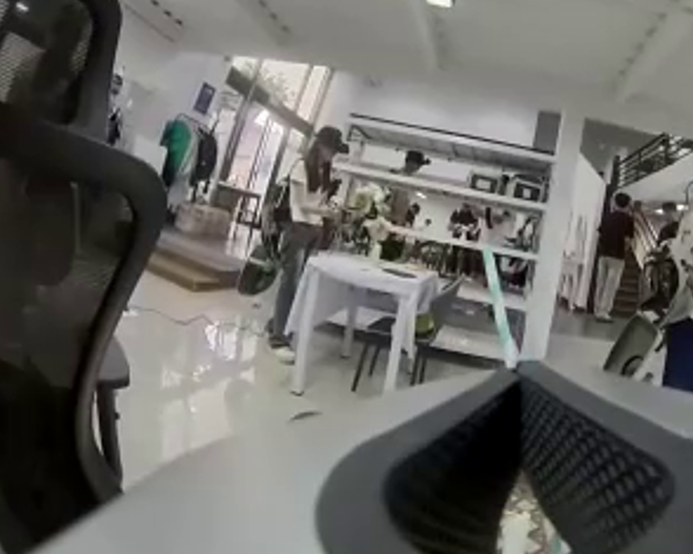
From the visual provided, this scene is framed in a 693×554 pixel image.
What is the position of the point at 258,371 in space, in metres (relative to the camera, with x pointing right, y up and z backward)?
(-0.471, -0.493, -2.008)

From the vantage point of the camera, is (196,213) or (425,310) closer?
(425,310)

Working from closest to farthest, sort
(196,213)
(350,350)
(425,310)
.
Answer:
1. (425,310)
2. (350,350)
3. (196,213)

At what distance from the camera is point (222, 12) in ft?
9.863

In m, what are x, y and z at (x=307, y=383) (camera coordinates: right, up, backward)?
(-0.211, -0.542, -1.945)

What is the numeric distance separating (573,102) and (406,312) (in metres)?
2.459

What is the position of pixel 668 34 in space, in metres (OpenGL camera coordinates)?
(1.857, 1.469, -1.209)

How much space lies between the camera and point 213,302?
2.812m

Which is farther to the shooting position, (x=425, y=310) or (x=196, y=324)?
(x=196, y=324)

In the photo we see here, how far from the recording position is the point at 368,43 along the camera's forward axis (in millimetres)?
3038

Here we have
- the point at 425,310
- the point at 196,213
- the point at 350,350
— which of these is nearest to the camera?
the point at 425,310

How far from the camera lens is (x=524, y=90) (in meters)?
2.596

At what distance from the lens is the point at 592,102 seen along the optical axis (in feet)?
7.570

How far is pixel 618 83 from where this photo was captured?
2057 mm

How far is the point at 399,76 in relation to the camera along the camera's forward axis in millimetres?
3131

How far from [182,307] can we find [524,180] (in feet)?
8.522

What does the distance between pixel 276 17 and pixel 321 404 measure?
3.348 meters

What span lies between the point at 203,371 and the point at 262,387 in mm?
309

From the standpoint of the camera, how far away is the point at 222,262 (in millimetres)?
3397

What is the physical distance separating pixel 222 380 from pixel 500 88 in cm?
304.9

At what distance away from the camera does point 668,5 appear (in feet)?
3.462

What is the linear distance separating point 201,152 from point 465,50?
3.288m
